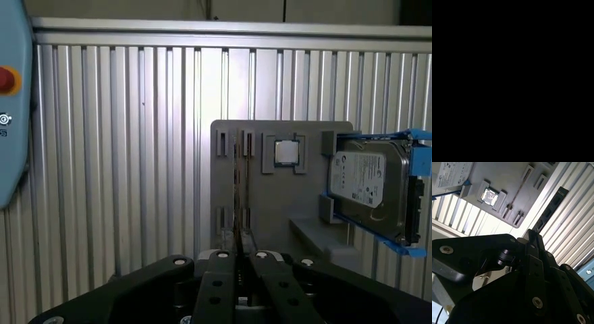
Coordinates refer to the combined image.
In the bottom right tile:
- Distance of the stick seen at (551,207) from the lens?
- 14.3 centimetres
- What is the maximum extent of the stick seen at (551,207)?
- 5.5 centimetres
